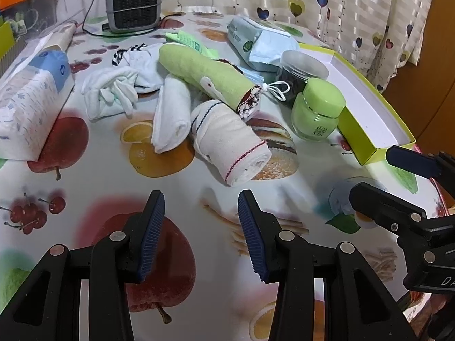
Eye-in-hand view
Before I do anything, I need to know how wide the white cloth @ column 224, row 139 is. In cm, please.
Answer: 4.3
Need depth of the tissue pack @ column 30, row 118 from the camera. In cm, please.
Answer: 15.9
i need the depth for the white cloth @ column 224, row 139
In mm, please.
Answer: 164
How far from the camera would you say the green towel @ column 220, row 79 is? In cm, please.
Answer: 18.1
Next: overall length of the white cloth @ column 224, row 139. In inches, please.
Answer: 3.1
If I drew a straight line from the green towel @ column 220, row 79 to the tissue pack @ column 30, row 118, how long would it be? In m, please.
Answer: 0.191
